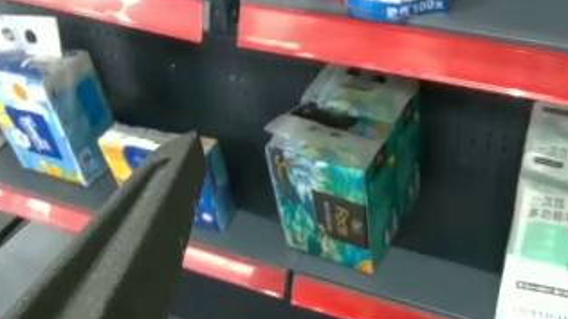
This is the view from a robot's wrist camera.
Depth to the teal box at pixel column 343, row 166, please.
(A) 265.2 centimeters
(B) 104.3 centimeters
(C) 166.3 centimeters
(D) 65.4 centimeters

(D) 65.4 centimeters

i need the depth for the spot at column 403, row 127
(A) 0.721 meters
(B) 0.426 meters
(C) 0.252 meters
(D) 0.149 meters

(A) 0.721 meters

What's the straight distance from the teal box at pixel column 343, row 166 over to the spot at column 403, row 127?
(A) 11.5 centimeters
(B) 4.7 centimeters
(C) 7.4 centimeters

(A) 11.5 centimeters

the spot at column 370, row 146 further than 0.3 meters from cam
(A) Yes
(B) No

(A) Yes

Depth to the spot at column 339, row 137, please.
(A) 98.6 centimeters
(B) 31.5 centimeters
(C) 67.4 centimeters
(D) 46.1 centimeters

(C) 67.4 centimeters

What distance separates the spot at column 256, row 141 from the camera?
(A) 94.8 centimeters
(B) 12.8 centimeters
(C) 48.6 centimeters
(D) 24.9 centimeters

(A) 94.8 centimeters

